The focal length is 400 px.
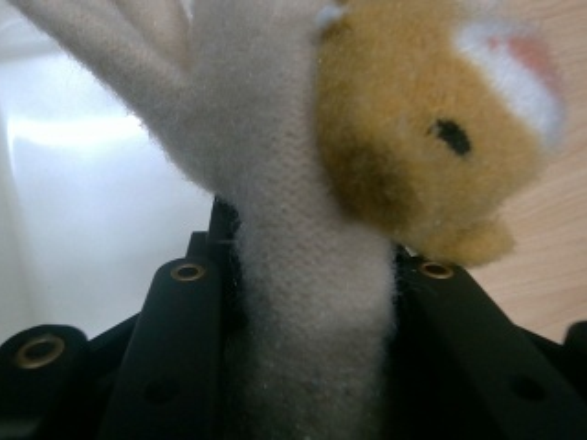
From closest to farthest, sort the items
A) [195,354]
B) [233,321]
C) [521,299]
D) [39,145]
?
[195,354]
[233,321]
[39,145]
[521,299]

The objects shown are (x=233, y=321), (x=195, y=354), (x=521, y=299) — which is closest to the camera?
(x=195, y=354)

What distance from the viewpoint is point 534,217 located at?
306 millimetres

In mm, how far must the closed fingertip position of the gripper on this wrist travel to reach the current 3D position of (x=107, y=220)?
160

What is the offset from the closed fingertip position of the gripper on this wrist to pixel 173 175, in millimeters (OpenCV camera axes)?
(-69, -23, 131)

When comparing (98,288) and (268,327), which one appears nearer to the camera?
(268,327)

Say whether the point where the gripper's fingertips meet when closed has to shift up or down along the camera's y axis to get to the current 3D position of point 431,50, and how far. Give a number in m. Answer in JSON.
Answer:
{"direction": "up", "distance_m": 0.024}

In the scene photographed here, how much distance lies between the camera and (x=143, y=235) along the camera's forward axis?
232mm

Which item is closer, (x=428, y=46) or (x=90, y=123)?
(x=428, y=46)

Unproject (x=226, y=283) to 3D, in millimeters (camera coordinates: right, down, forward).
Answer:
(-14, 13, 79)

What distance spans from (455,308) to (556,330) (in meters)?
0.284

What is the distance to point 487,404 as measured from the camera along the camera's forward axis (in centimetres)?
5.1

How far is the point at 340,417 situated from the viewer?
0.072 metres

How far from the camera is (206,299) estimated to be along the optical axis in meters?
0.069

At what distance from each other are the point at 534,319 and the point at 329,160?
0.287 m

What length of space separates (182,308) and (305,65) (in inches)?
1.90

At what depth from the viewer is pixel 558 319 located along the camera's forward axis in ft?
0.983

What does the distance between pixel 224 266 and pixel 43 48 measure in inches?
9.03

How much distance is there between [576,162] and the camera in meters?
0.324

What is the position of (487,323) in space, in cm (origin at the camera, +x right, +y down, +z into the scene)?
(3.1, 1.7, 6.8)

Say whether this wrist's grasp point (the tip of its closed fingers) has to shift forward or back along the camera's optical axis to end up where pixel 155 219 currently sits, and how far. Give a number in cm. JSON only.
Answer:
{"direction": "forward", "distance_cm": 12.6}

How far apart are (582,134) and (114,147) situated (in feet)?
1.140

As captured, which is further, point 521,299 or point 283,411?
point 521,299

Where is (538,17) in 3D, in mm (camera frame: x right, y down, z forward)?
(195, -163, 334)

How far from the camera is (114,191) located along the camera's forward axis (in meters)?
0.230

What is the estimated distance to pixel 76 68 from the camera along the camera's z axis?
0.755 ft

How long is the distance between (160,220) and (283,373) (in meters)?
0.183
